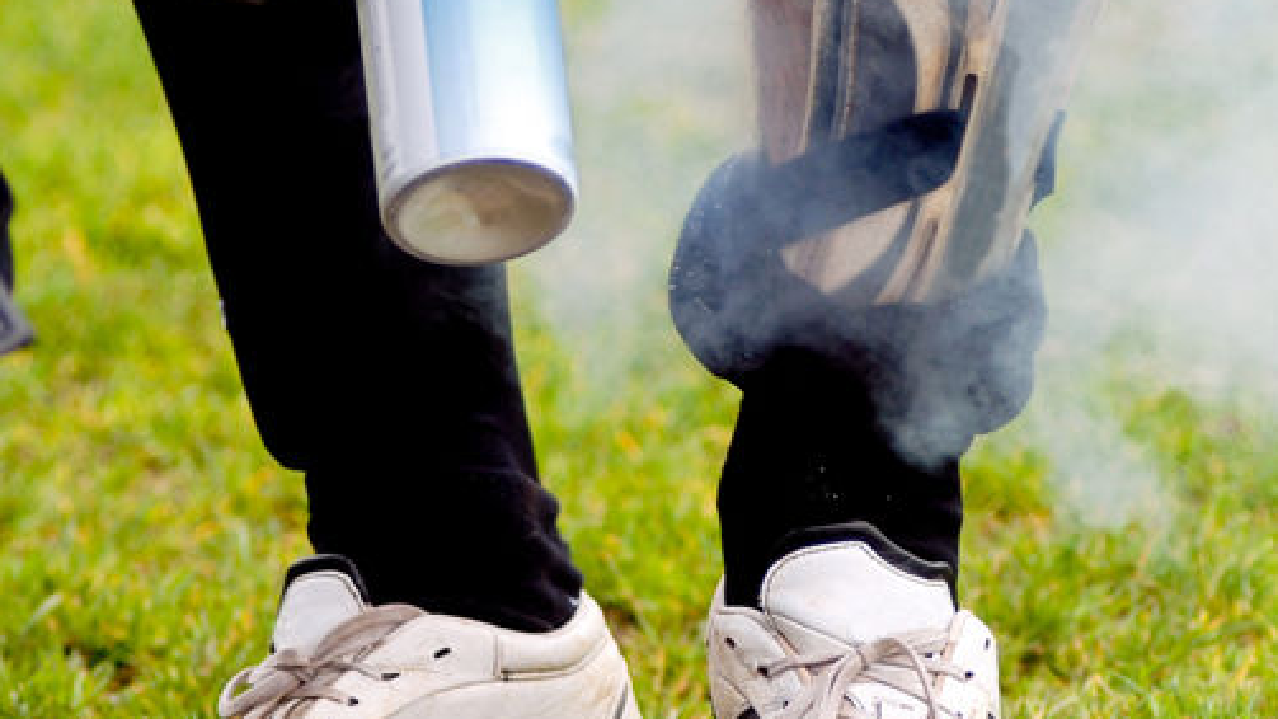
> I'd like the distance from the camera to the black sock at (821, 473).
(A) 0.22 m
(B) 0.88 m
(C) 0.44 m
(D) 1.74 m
(D) 1.74 m
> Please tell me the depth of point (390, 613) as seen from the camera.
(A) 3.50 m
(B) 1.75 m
(B) 1.75 m
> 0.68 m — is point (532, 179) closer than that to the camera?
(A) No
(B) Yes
(A) No
